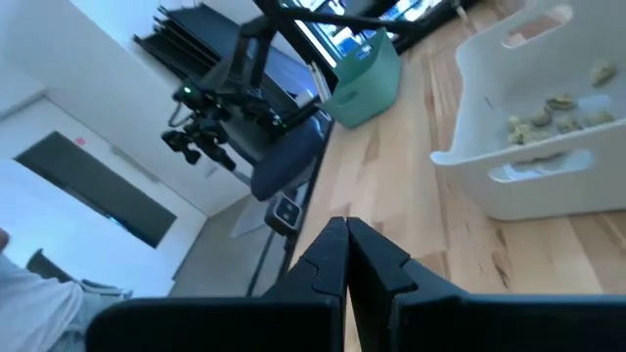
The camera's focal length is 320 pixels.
What's the distance to the point at (248, 232) from the camera position? Round it.
=> 2.8 m.
how far away is the point at (244, 140) from the camera in this shot
Round it.
=> The camera is 1.9 m from the point at (244, 140).
How far is the point at (76, 231) from me, looking through this camera? Round it.
=> Approximately 2.9 m.
closest to cam between the point at (141, 165) and the point at (591, 67)?
=> the point at (591, 67)
I'd like the distance from the camera to the point at (128, 265). Round it.
=> Around 3.1 m.
I'd like to know the distance between the point at (591, 67) and the point at (76, 231). Round it.
=> ~3.6 m
Estimate the true distance between the point at (248, 232) and the point at (85, 100). Round it.
=> Around 2.0 m, point to point.
